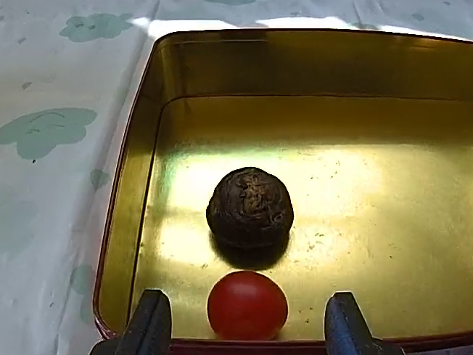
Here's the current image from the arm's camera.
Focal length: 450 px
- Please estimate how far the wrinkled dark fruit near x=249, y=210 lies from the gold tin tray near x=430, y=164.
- roughly 11.7cm
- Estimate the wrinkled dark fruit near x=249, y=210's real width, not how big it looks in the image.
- roughly 3.8cm
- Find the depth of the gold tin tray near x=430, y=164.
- roughly 24.0cm
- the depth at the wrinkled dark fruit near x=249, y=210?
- roughly 19.1cm
